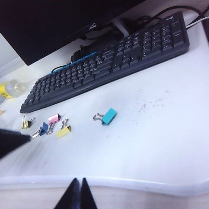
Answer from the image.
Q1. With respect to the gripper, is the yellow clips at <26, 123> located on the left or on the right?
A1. left

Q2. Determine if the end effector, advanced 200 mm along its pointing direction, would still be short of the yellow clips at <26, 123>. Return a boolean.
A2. true

